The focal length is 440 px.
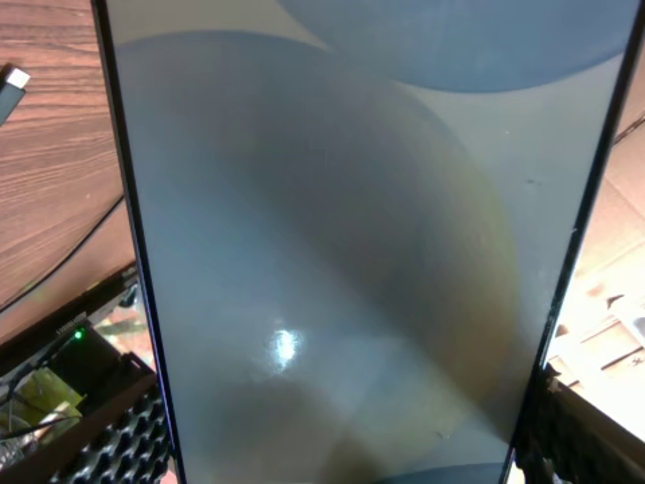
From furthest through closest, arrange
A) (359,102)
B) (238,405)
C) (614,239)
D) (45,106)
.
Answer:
1. (614,239)
2. (45,106)
3. (238,405)
4. (359,102)

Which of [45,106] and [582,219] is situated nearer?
[582,219]

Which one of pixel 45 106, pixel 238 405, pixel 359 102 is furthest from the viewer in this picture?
pixel 45 106

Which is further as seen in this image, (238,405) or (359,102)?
(238,405)

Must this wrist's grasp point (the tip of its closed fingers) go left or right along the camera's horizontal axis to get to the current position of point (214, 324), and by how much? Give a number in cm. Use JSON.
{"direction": "left", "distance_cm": 2.0}

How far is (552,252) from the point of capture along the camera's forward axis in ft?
0.242

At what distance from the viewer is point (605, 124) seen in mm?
65

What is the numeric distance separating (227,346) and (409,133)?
0.050 metres

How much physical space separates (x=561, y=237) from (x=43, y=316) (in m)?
0.535

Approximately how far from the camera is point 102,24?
0.199 feet

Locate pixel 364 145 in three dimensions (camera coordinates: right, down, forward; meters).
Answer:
(0.007, -0.015, 0.067)

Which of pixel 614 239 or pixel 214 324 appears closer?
pixel 214 324

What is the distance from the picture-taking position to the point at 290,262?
0.075m

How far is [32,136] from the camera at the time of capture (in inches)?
9.16

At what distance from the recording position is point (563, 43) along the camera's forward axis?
6.1 centimetres

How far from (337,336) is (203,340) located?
2.5 cm

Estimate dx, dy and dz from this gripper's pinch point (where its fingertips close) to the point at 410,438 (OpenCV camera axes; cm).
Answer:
(1.8, 0.8, -0.4)

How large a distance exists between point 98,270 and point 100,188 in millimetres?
200

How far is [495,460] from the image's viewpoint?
9.3cm

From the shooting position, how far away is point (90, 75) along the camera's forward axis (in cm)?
23.3

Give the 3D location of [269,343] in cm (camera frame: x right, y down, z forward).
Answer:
(-1.0, 1.9, 8.2)

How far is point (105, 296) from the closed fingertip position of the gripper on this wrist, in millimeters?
532

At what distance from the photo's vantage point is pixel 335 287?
3.04 inches

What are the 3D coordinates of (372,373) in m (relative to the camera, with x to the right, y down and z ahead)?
(0.010, 0.026, 0.085)

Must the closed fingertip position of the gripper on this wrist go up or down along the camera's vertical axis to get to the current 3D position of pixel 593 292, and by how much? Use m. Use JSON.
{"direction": "down", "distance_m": 0.071}

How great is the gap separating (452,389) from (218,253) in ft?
0.173
